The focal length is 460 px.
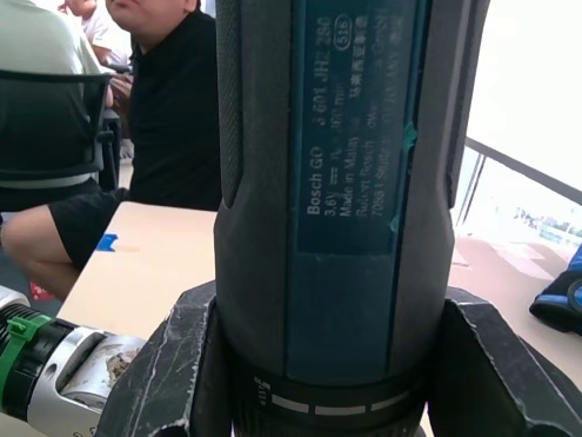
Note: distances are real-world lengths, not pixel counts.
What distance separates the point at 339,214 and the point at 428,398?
0.043 meters

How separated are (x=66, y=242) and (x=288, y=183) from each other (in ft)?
3.146

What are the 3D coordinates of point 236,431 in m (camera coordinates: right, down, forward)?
(-0.010, 0.039, 0.084)

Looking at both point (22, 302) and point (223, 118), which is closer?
point (223, 118)

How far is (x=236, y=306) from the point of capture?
0.229 ft

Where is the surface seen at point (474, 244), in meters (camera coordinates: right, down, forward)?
(0.273, 0.039, 0.690)

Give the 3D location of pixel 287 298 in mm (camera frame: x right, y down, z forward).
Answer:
(0, 11, 64)

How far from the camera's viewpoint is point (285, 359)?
0.068m

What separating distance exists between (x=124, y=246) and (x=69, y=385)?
30.3 centimetres

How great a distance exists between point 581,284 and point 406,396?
527mm

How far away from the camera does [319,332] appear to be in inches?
2.56

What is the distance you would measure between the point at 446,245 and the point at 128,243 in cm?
50.7

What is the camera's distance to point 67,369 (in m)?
0.231

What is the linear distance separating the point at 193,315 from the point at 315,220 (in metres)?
0.027

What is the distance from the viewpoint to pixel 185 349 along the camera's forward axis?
0.066 metres

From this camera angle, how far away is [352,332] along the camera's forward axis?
0.213ft

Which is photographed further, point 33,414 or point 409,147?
point 33,414

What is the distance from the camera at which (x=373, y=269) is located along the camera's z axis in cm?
6.2

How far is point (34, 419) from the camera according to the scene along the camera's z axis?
22.5cm

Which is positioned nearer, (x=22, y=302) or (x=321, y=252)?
(x=321, y=252)

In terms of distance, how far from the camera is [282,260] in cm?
6.3
